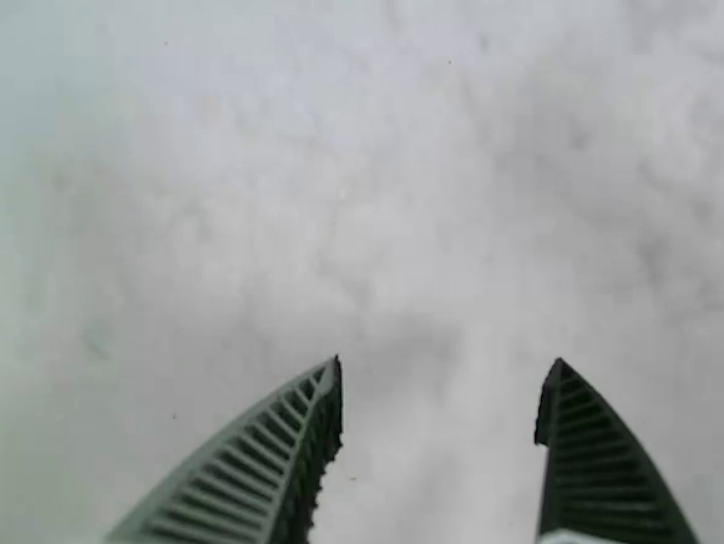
Question: Depth order question: does the point at x=62, y=467 come after the point at x=585, y=449 going away from the camera?
Answer: yes

Question: Please tell me the depth of the point at x=325, y=352 as seen from the camera. Tell me briefly.
Answer: Approximately 15.3 centimeters.

Question: What is the direct line distance between the point at x=161, y=171 and the point at x=467, y=438? Tell me briefly.
Answer: 11.2 centimeters or so.

Question: What distance is the point at x=690, y=247 from the camera at? Tell me briefly.
Answer: Maybe 14.3 centimeters.

Question: distance camera the point at x=467, y=438
Tell me briefly.
Answer: 14.7 centimeters from the camera.

Question: What is the distance between the camera and the point at x=10, y=535? Answer in a sentence.
Answer: It's 16.2 centimeters away.

Question: Does the point at x=161, y=171 sit beyond the 7 centimeters mark from the camera?
Answer: yes

Question: So how far is the point at x=585, y=449 from the point at x=10, y=535? Tell me briefly.
Answer: roughly 15.9 centimeters

